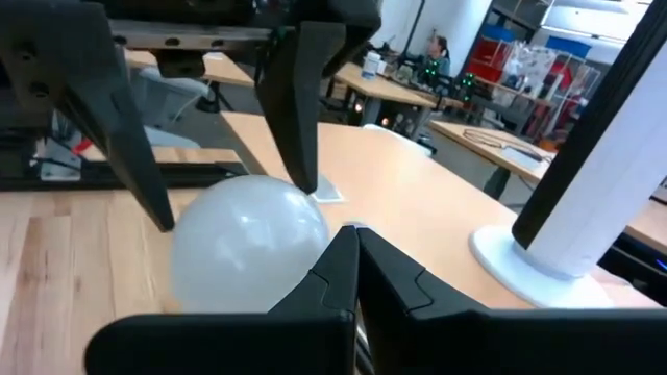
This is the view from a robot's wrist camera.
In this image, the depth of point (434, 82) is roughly 3.2 meters.
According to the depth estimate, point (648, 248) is 1.2 meters from the camera.
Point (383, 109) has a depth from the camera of 2.8 meters.
